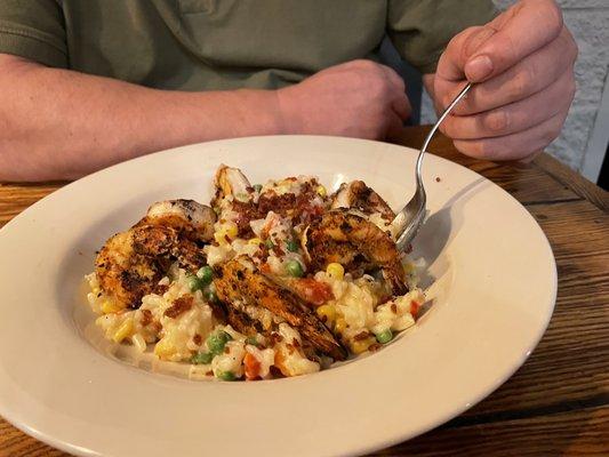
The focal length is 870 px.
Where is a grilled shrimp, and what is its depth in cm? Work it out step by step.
Location: (272, 301)
Edge pixels: (216, 266), (345, 351)
Span in pixels = sqrt((345 - 216)^2 + (351 - 266)^2) = 154 px
Physical span ≈ 8.3 cm
Depth = focal length * physical span / span in pixels = 870 * 8.3 / 154 = 46.9 cm
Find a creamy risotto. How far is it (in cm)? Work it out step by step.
Location: (258, 278)
Edge pixels: (91, 289), (411, 269)
Span in pixels = sqrt((411 - 91)^2 + (289 - 269)^2) = 321 px
Physical span ≈ 18.2 cm
Depth = focal length * physical span / span in pixels = 870 * 18.2 / 321 = 49.3 cm
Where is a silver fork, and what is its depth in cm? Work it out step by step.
Location: (419, 198)
Edge pixels: (399, 249), (469, 83)
Span in pixels = sqrt((469 - 399)^2 + (249 - 83)^2) = 180 px
Physical span ≈ 11.2 cm
Depth = focal length * physical span / span in pixels = 870 * 11.2 / 180 = 54.1 cm
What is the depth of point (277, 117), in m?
0.70
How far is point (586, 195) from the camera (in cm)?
62.3
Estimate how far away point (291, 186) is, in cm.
57.8
